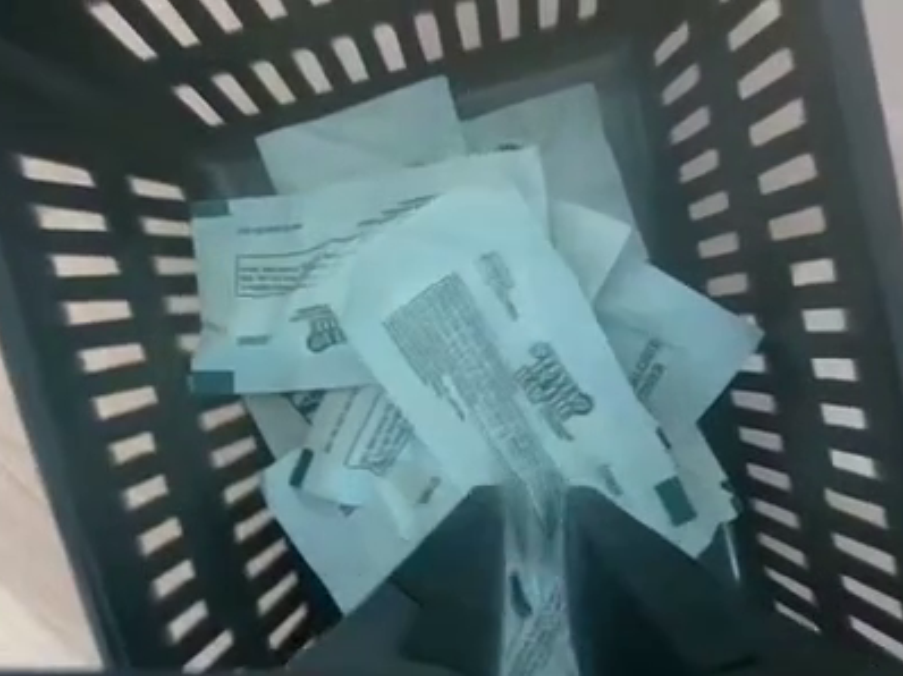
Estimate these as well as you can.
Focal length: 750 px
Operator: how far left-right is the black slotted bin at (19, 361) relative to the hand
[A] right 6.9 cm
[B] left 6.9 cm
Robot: [B]
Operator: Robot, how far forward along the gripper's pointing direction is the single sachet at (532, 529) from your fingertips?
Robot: 0.7 cm.
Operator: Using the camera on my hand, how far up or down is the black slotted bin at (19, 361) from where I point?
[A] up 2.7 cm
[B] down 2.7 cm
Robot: [A]
